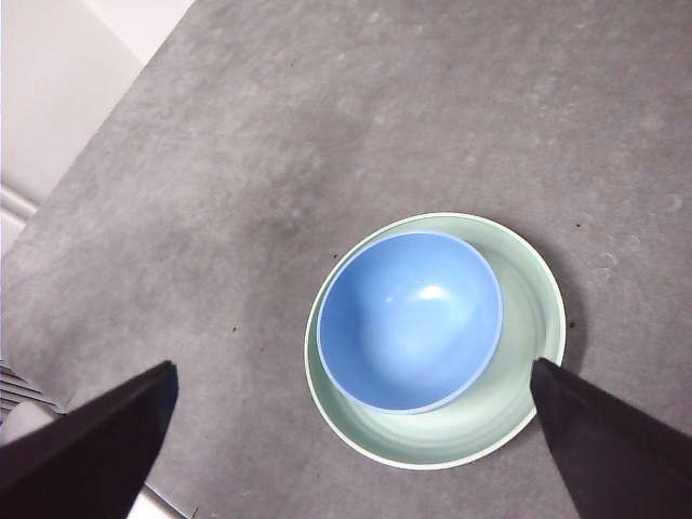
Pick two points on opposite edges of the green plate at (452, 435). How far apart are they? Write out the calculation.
Physical size ≈ 19.5 cm
Edge pixels: (374, 458), (492, 222)
Apparent size = √((492 − 374)² + (458 − 222)²) = 264 px
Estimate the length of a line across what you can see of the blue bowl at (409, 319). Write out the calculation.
Physical size ≈ 13.2 cm
Edge pixels: (409, 233), (409, 413)
Apparent size = 413 − 233 = 180 px
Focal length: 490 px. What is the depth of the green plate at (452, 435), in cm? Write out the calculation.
Distance = focal length × physical size ÷ apparent size = 490 × 19.5 ÷ 264 = 36.2 cm
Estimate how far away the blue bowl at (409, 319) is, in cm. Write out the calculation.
Distance = focal length × physical size ÷ apparent size = 490 × 13.2 ÷ 180 = 35.9 cm
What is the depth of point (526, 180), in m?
0.414
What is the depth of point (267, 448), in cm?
39.7
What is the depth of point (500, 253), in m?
0.385
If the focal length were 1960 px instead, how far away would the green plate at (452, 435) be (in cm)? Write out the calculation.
Distance = focal length × physical size ÷ apparent size = 1960 × 19.5 ÷ 264 = 144.8 cm
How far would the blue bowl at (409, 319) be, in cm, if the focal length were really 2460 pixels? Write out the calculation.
Distance = focal length × physical size ÷ apparent size = 2460 × 13.2 ÷ 180 = 180.4 cm
